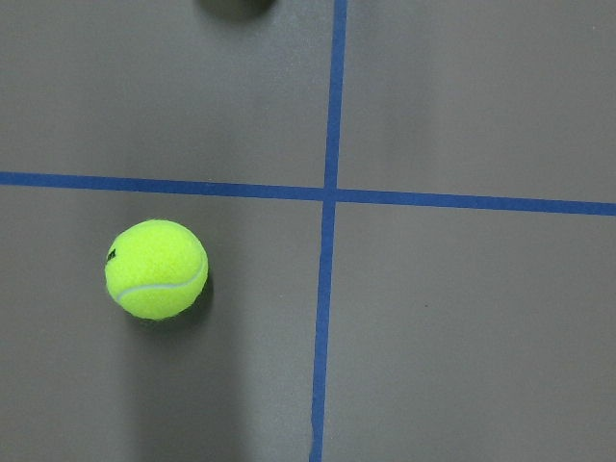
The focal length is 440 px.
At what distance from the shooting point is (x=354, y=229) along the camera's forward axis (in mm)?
350

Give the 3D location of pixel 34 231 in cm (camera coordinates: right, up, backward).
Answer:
(-21.2, -0.2, -34.3)

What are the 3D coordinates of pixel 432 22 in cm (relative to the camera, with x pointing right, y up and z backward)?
(9.7, 16.2, -34.6)

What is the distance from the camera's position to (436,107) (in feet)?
1.14

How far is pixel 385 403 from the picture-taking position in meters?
0.35

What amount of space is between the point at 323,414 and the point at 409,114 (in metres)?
0.25

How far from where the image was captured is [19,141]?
340 mm

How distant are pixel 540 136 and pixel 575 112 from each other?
3.4cm

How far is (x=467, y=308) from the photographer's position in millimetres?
355

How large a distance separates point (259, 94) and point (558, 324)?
0.30m

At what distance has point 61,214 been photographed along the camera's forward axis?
0.34 m

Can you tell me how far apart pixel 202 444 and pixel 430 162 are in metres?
0.29

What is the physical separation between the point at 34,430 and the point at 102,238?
0.16m

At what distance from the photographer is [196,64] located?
1.123ft

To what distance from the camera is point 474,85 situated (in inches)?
13.74

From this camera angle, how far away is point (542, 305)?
356 millimetres

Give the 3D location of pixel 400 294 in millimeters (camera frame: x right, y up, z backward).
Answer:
(73, -51, -352)

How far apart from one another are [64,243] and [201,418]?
0.17 metres
